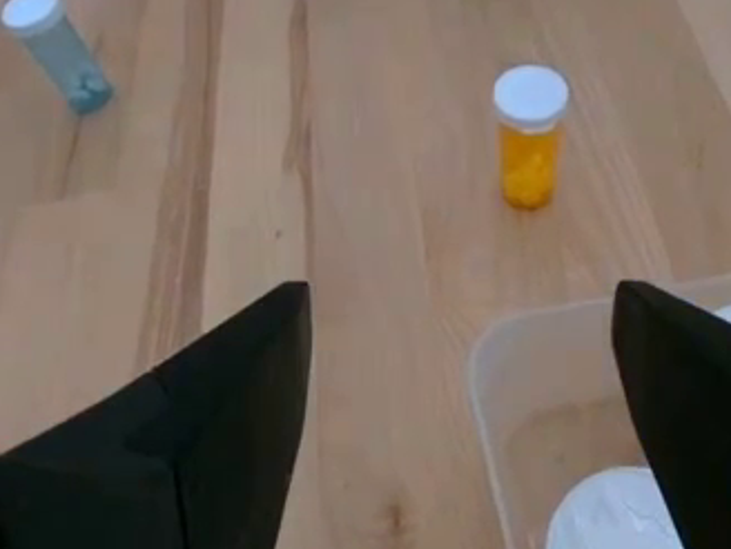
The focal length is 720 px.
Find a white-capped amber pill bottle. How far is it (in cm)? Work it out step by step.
Location: (529, 92)
Edge pixels: (500, 137), (558, 137)
Size in the image = 558 - 500 = 58 px
True size: about 2.1 cm
Depth = focal length * true size / size in the image = 720 * 2.1 / 58 = 26.1 cm
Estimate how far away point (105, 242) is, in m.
0.318
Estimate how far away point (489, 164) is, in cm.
31.4
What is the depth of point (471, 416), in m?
0.254
